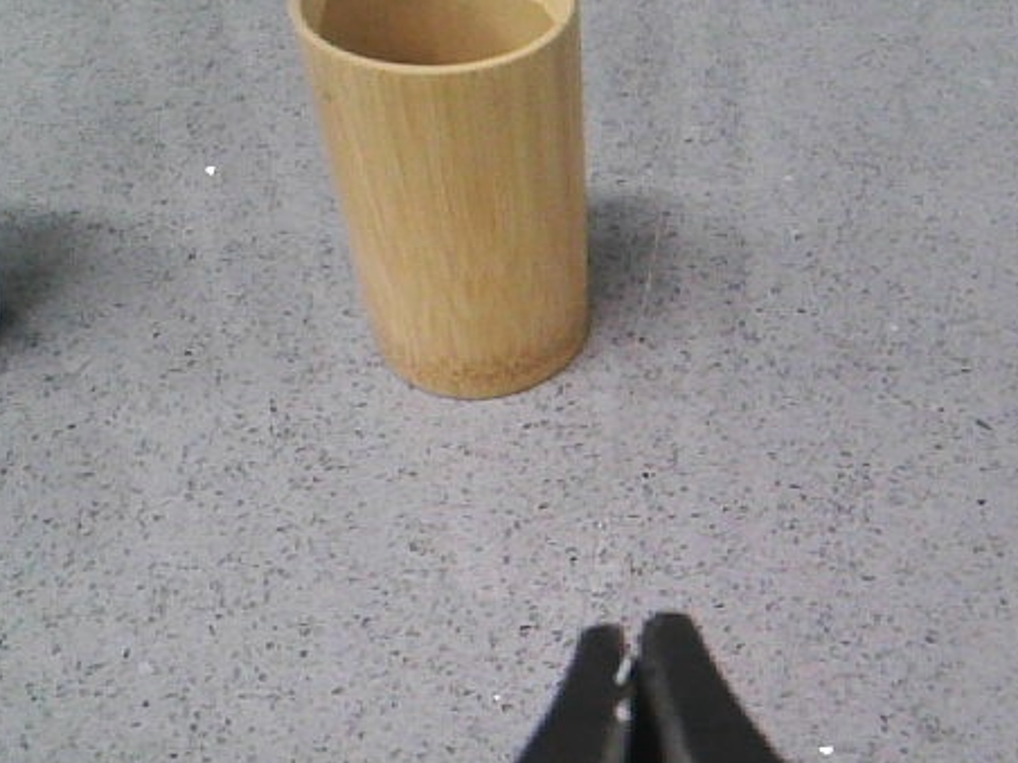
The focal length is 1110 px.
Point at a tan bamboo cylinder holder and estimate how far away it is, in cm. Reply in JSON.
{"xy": [435, 28], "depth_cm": 35.2}
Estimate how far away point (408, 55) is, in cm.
35.6
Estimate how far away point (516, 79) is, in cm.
29.3
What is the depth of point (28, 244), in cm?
43.3
